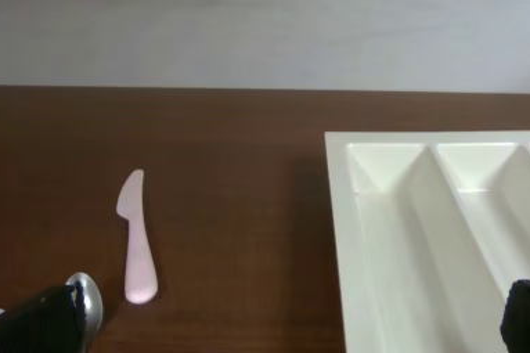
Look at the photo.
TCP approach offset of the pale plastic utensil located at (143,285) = 16.4 cm
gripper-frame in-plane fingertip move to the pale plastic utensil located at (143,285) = 10.5 cm to the left / 14.7 cm down
